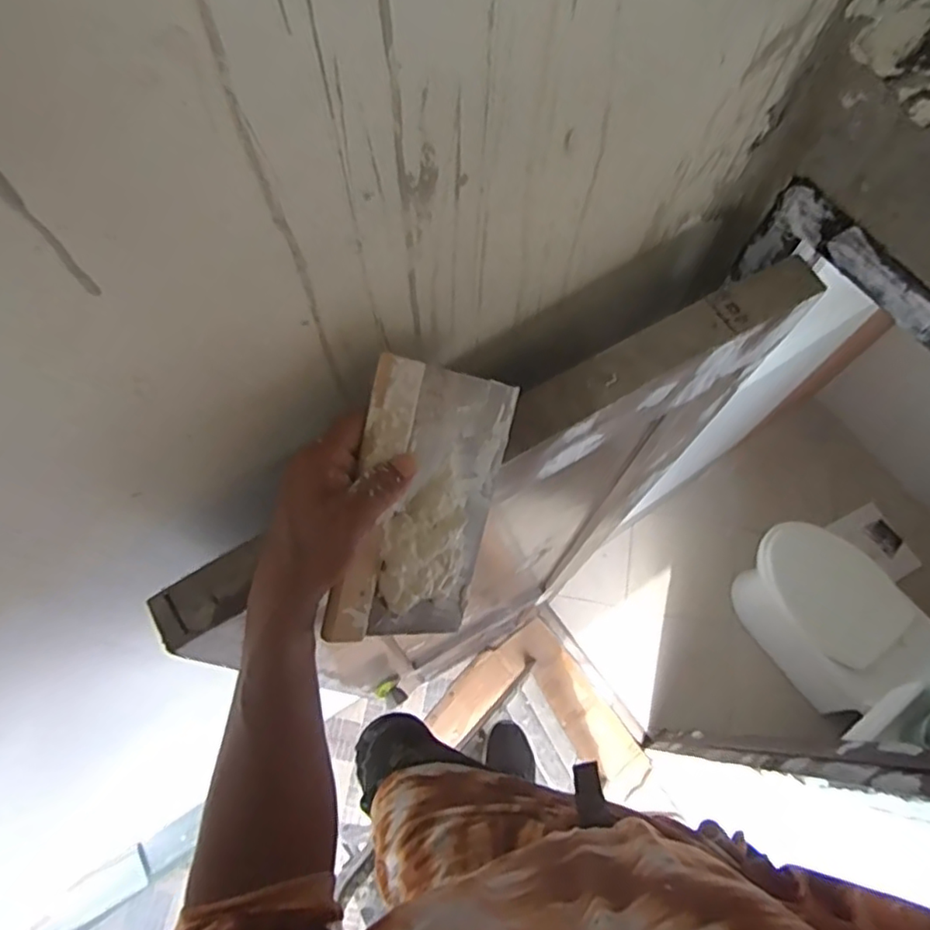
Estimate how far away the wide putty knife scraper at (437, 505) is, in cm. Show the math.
Endpoints: (428, 364), (361, 641)
Actual span ≈ 20.2 cm
Apparent span = sqrt((428 - 361)^2 + (641 - 364)^2) = 285 px
Focal length ≈ 610 px
Distance from the camera = focal length * actual span / apparent span = 610 * 20.2 / 285 = 43.2 cm
